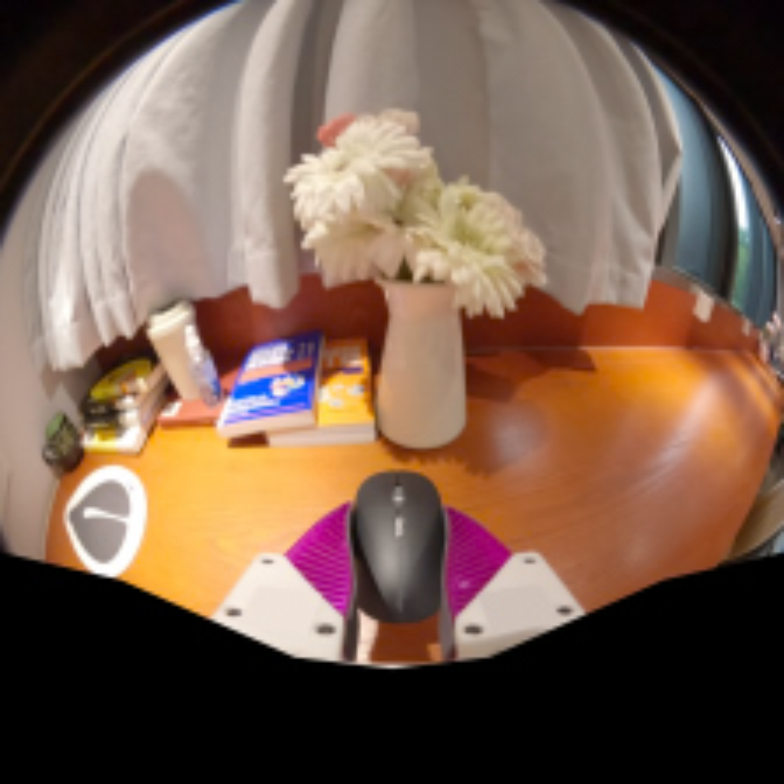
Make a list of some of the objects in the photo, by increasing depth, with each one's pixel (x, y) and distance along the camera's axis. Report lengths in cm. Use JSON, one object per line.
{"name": "white flower", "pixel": [365, 173], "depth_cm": 17.2}
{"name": "white flower", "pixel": [477, 243], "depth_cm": 21.7}
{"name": "white flower", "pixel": [358, 250], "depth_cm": 24.7}
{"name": "white flower vase", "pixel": [421, 376], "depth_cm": 34.9}
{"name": "white bottle", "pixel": [204, 372], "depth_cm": 39.5}
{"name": "blue book", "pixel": [278, 383], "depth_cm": 42.4}
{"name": "orange book", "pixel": [180, 411], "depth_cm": 42.7}
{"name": "orange book", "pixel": [344, 386], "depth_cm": 44.3}

